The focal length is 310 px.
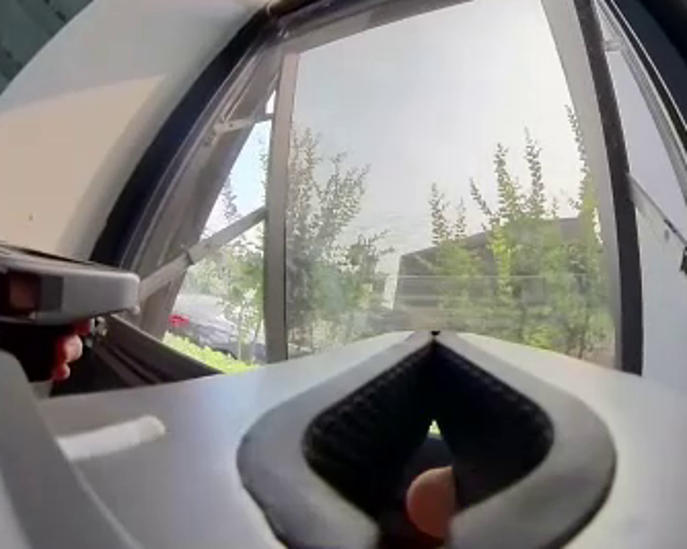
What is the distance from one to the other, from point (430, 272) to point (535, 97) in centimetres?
36.0

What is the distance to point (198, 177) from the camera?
56.5cm

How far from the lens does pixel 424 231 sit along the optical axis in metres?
0.536

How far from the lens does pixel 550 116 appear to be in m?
0.386

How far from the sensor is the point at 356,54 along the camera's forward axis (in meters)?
0.586

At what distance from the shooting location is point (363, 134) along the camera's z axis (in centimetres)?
58.9

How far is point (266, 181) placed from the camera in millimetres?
688

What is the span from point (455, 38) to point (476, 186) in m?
0.309

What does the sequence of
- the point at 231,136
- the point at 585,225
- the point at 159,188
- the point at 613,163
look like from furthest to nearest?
the point at 231,136, the point at 159,188, the point at 585,225, the point at 613,163

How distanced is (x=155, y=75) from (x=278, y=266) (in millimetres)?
446

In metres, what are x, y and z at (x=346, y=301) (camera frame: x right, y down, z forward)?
(0.006, 0.052, 0.643)

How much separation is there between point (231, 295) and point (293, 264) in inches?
5.58

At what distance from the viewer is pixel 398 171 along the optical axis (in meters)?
0.553

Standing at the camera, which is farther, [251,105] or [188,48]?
[251,105]

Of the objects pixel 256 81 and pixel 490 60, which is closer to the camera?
pixel 490 60

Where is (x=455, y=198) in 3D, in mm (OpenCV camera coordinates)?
(188, -125, 498)

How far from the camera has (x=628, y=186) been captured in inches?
11.63

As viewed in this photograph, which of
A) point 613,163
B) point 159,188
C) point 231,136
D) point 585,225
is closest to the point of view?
point 613,163

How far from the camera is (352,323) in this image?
0.640 m

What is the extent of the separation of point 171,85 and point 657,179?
0.773m

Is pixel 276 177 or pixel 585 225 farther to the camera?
pixel 276 177

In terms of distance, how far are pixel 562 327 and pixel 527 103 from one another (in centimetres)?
38.0

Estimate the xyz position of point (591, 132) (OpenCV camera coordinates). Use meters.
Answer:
(0.371, -0.199, 0.340)
